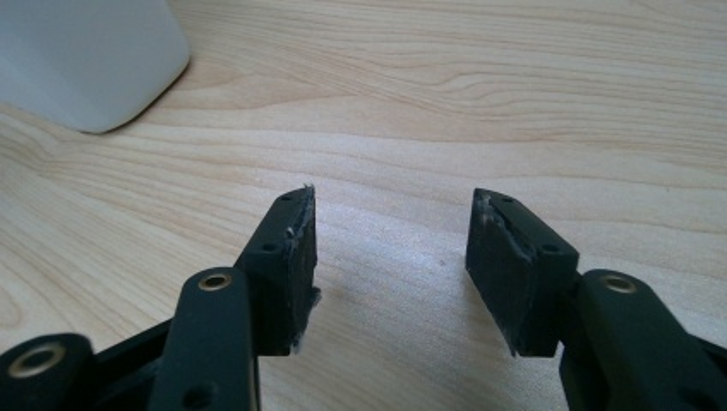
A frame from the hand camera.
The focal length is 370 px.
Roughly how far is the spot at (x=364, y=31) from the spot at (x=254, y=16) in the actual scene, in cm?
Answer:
6.9 centimeters.
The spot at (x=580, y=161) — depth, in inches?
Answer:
5.0 inches.
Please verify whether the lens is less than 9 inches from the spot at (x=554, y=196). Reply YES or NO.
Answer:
YES.
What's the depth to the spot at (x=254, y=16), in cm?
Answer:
20.9 centimeters.
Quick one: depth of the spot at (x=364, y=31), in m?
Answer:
0.186 meters.
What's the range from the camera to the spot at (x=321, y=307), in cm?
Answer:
11.3 centimeters.
